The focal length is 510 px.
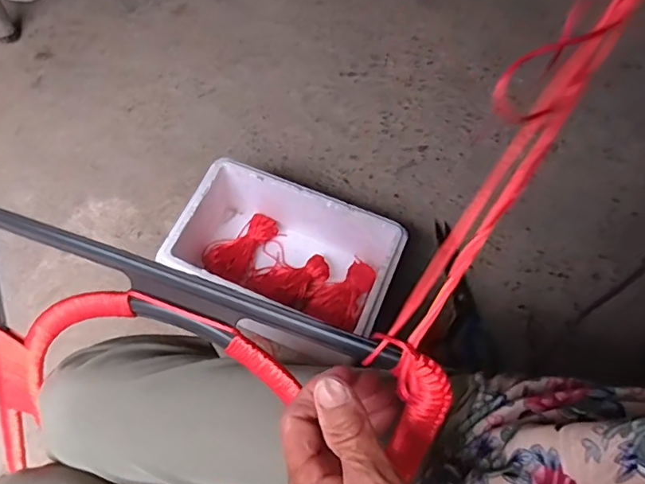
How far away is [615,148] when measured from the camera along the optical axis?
112.8 cm

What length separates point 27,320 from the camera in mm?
823

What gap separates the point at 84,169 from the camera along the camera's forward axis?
1056 mm

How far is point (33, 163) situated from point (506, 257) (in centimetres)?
98.5

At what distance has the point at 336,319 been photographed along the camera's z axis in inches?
33.89

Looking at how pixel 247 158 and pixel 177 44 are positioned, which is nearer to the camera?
pixel 247 158

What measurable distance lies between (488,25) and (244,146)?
2.284ft

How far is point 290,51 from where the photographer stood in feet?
4.028

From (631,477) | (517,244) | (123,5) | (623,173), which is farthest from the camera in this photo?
(123,5)

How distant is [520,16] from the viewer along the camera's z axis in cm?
133.9

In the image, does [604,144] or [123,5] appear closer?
[604,144]

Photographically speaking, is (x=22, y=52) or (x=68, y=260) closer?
(x=68, y=260)

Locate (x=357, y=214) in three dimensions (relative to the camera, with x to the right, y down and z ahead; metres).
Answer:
(0.053, -0.044, 0.830)

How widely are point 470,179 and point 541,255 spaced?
206 mm

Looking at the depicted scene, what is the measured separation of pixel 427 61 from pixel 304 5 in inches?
14.30

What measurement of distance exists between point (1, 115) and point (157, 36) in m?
0.409

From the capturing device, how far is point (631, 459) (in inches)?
9.59

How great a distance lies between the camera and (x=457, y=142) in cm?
112.4

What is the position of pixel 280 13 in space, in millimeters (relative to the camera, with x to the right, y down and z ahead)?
(-114, -598, 1336)

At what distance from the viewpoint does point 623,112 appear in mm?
1201

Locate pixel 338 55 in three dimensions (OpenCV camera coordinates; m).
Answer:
(0.031, -0.434, 1.203)

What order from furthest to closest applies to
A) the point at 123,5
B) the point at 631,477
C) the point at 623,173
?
the point at 123,5 > the point at 623,173 > the point at 631,477

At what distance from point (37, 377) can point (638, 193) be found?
1.107 metres
